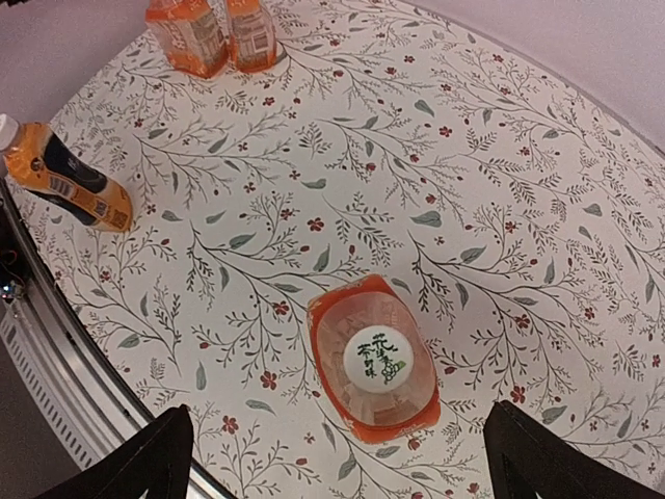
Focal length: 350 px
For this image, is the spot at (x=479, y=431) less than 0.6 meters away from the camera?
Yes

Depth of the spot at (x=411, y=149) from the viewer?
0.405 meters

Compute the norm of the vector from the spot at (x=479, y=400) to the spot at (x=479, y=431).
0.032 meters

